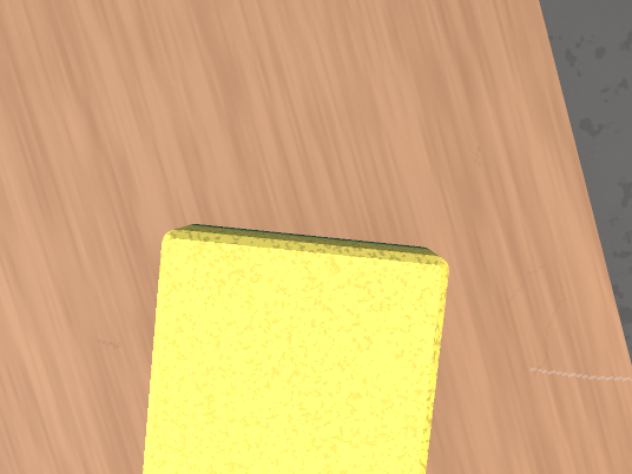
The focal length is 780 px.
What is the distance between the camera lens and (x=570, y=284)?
21.1cm

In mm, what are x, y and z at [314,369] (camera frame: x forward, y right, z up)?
(185, 0, -31)

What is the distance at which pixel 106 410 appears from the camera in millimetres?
215

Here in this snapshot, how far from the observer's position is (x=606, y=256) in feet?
0.691

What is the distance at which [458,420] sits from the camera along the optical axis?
0.701ft

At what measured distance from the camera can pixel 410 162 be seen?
0.209 meters

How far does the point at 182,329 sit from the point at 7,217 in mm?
64

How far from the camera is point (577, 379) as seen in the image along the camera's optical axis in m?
0.212

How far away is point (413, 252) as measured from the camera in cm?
18.6

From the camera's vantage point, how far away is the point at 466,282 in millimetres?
211

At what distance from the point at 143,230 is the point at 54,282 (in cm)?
2.8

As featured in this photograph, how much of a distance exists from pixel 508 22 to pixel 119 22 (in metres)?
0.102

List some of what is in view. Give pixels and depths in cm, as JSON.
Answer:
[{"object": "sponge", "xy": [293, 383], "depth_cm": 18.5}]

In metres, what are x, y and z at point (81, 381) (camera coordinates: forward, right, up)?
(0.215, -0.064, -0.040)
